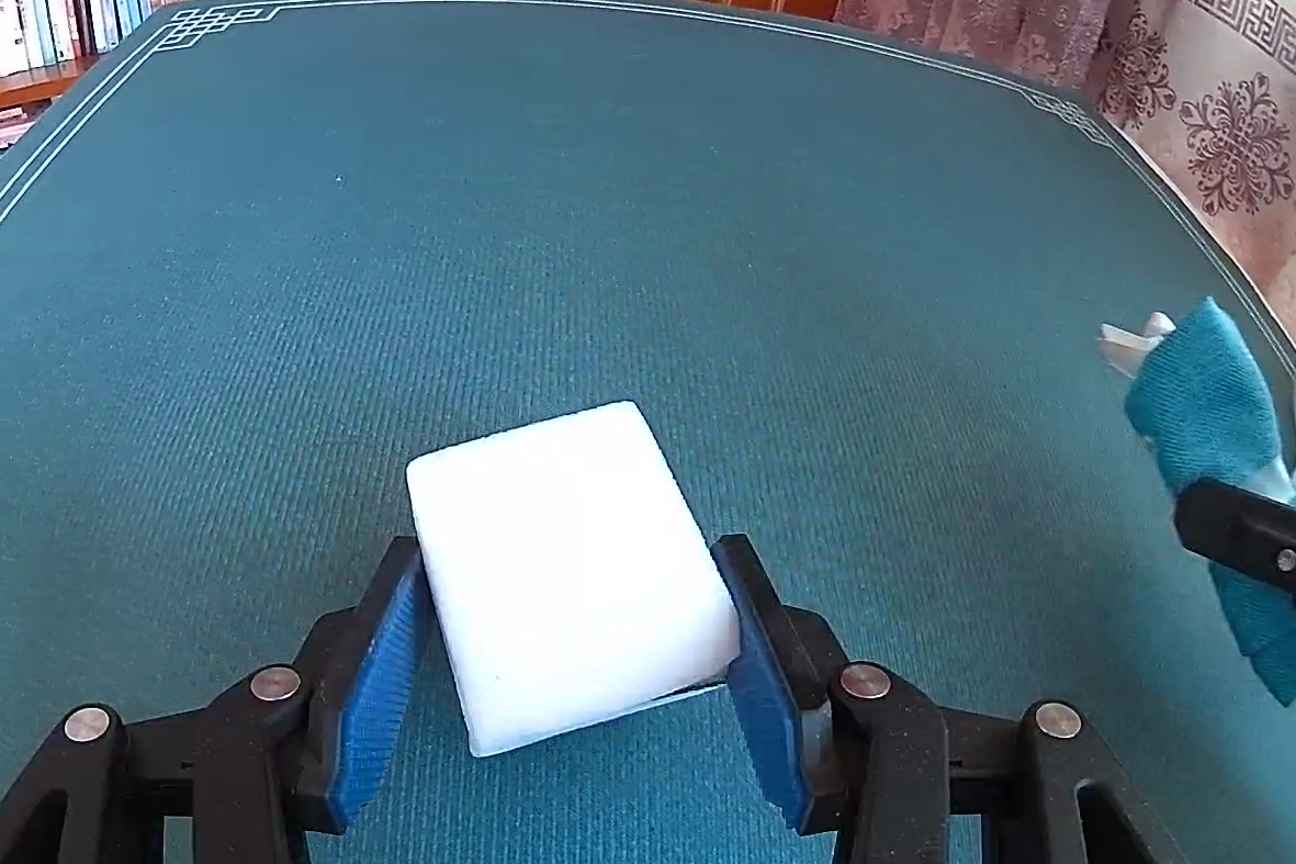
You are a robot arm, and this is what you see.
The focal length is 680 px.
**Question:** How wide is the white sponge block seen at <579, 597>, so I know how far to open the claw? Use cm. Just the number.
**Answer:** 4.3

